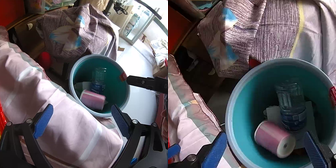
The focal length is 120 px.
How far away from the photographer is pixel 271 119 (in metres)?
0.31

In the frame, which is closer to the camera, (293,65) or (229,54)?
(293,65)

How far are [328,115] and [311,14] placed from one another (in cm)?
24.5

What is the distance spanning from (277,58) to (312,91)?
0.351ft

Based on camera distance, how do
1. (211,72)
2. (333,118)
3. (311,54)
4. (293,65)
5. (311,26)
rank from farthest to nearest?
(211,72) → (311,54) → (311,26) → (293,65) → (333,118)

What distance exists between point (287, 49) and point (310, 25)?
9.3cm

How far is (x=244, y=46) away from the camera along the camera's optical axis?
0.25 m

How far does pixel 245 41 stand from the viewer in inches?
9.86

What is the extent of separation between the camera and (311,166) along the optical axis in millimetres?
144

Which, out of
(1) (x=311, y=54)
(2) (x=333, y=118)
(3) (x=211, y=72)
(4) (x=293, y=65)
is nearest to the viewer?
(2) (x=333, y=118)

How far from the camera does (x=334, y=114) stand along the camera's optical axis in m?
0.17

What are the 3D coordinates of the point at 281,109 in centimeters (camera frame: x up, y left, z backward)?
(-5.7, -6.7, -27.3)

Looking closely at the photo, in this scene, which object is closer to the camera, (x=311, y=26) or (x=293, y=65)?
(x=293, y=65)

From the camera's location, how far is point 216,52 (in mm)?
323

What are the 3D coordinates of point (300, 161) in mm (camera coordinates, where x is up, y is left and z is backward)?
(-152, -94, -196)

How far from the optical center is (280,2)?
0.25 meters

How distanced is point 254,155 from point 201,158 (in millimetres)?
200

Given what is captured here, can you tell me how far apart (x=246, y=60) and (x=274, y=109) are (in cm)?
14.7

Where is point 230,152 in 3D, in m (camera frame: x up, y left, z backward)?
(-0.136, 0.046, -0.219)

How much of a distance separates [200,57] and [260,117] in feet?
1.46

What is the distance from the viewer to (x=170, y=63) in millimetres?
443

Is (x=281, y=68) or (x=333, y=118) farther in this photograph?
(x=281, y=68)

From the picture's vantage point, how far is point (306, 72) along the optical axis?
225 millimetres
